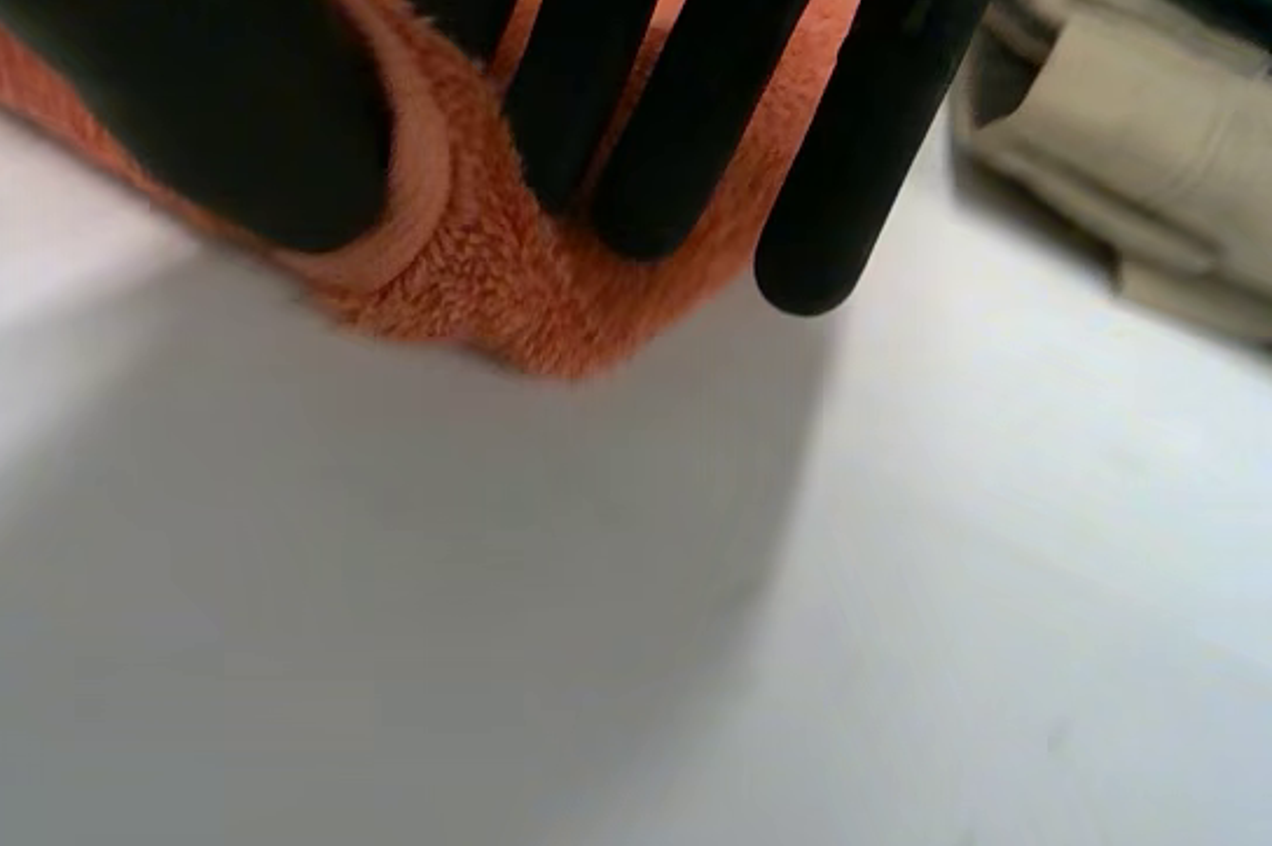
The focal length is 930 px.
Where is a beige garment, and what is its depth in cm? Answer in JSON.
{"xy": [1139, 129], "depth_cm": 19.2}
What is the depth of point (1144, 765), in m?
0.135
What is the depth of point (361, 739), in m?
0.105
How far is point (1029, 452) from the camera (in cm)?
16.3
